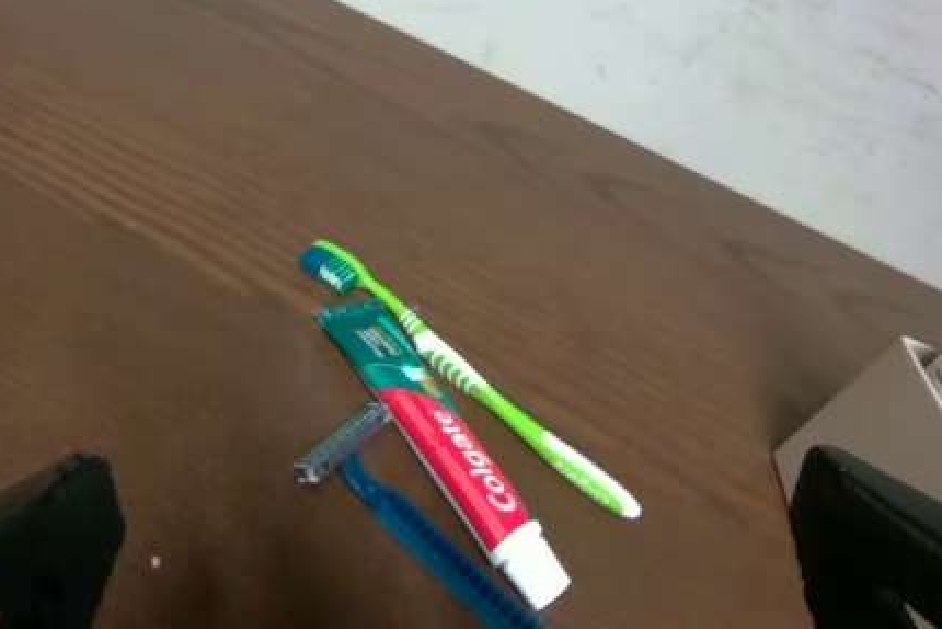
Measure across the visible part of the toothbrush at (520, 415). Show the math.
True size ≈ 18.4 cm
Edge pixels: (311, 248), (641, 512)
Size in pixels = √((641 − 311)² + (512 − 248)²) = 423 px
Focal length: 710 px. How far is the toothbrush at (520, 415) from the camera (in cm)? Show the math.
Distance from the camera = focal length × true size / size in pixels = 710 × 18.4 / 423 = 30.9 cm
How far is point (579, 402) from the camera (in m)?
0.337
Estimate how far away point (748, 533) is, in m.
0.314
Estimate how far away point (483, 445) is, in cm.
27.2
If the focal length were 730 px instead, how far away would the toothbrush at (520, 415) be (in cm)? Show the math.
Distance from the camera = focal length × true size / size in pixels = 730 × 18.4 / 423 = 31.8 cm
